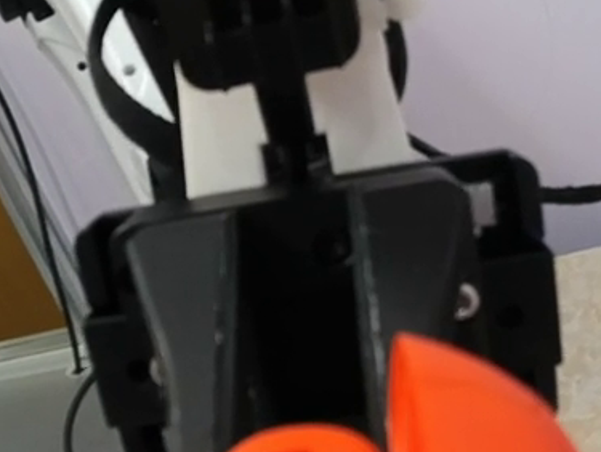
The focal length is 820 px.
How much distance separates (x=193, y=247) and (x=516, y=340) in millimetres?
76

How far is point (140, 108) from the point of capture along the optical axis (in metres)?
0.310

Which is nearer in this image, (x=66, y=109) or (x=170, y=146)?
(x=170, y=146)

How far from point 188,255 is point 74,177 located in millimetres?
646

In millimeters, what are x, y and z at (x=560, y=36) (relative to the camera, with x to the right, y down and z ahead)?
(207, -152, 629)

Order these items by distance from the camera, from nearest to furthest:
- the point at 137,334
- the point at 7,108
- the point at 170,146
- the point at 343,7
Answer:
the point at 343,7, the point at 137,334, the point at 170,146, the point at 7,108

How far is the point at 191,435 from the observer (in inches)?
4.26

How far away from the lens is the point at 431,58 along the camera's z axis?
654 mm

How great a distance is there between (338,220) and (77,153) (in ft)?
2.062

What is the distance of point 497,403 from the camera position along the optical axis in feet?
0.270

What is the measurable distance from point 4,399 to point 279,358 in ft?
2.302

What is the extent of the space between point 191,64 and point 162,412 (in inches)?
3.08

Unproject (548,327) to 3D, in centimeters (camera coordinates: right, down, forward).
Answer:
(5.4, 2.2, 17.4)

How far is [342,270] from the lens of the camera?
159 mm

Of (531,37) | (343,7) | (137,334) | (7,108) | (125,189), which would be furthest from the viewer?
(125,189)

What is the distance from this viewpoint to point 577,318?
0.584m

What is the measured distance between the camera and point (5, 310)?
163.7cm

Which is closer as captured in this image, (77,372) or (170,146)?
(170,146)

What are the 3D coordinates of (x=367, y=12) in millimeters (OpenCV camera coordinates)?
(14, -45, 168)

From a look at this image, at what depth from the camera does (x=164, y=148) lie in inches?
11.96

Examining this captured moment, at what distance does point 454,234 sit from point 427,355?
0.051m

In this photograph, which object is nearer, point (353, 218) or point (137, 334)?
point (353, 218)

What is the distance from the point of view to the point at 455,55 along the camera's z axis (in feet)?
2.130
